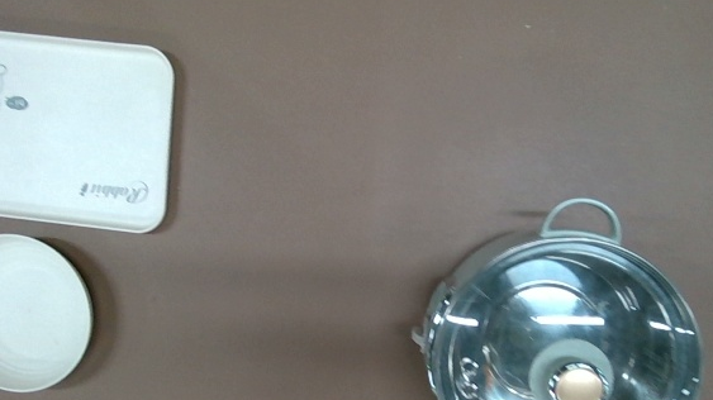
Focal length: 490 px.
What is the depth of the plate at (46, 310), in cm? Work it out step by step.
Real size ≈ 17.8 cm
Edge pixels: (46, 244), (46, 386)
Apparent size = 386 - 244 = 142 px
Depth = focal length × real size / apparent size = 490 × 17.8 / 142 = 61.4 cm
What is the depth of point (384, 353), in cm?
59.3
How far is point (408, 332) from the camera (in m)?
0.588
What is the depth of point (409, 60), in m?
0.556
